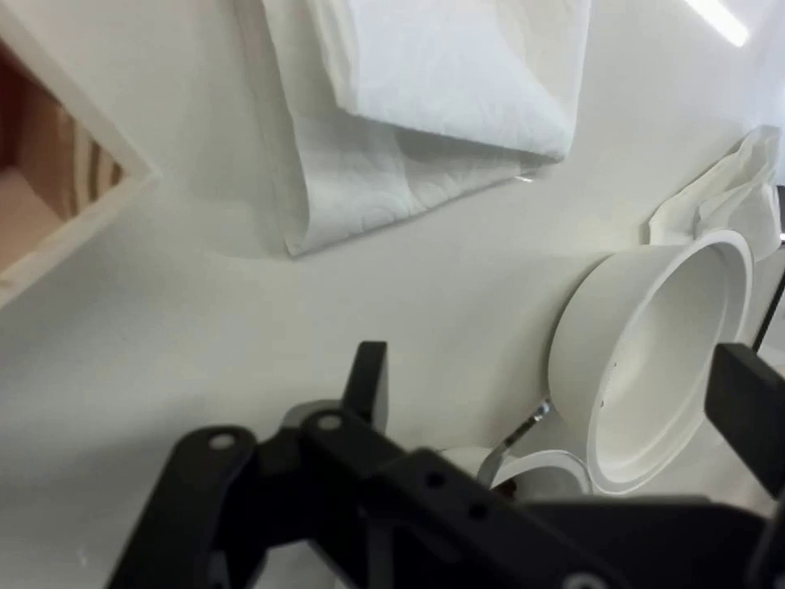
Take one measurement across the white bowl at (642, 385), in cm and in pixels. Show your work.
True size ≈ 11.8 cm
Opposite edges: (588, 469), (687, 244)
Size in pixels = √((687 − 588)² + (469 − 244)²) = 246 px
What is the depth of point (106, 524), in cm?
19.9
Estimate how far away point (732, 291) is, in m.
0.350
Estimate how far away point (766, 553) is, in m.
0.074
